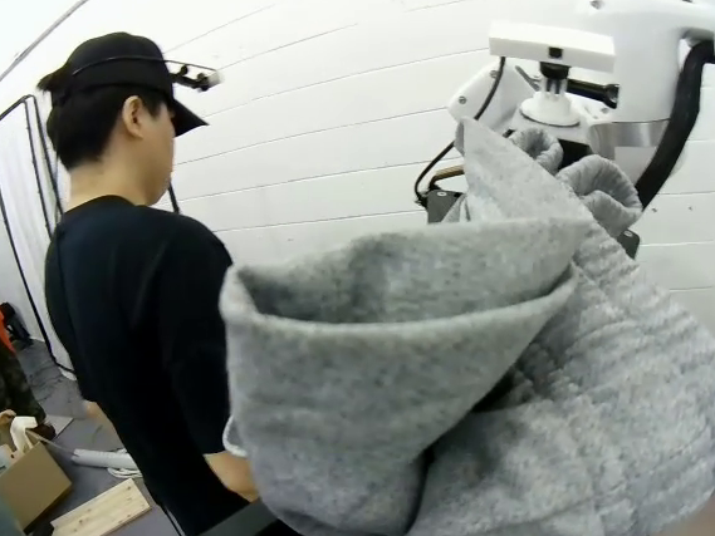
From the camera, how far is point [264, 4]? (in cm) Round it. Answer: about 167 centimetres
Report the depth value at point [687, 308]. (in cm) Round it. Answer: about 151 centimetres
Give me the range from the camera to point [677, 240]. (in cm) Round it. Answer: about 145 centimetres
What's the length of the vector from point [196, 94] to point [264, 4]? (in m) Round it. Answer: about 0.54 metres
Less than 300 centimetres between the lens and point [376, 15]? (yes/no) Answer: yes
